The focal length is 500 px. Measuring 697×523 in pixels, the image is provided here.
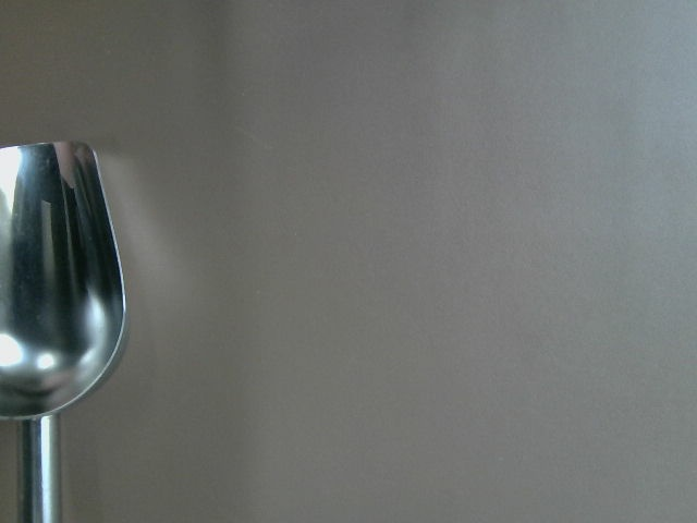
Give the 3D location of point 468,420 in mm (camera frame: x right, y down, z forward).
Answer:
(70, 94, 295)

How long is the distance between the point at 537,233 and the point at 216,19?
8.74 inches

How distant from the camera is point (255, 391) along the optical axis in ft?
0.952

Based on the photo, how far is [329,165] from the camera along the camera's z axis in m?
0.290

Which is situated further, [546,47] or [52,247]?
[546,47]

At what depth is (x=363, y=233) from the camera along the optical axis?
0.954 ft

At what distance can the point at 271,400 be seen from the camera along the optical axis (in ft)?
0.953

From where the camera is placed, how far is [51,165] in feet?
0.898

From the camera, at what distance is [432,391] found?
294mm

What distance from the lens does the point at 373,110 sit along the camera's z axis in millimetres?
290

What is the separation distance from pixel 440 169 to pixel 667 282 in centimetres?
15.0

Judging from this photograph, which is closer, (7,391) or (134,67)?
(7,391)

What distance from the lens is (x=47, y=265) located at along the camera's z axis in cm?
26.8

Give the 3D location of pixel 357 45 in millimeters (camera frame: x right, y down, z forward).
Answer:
(5, -123, 289)

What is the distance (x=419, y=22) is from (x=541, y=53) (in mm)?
73

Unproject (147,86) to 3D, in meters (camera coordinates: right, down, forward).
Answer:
(-0.115, -0.098, 0.285)

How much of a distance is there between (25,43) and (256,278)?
186 millimetres

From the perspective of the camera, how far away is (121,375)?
0.943 ft

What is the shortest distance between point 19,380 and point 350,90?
23.4 cm

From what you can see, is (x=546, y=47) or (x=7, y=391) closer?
(x=7, y=391)

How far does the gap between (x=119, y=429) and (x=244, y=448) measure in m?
0.072
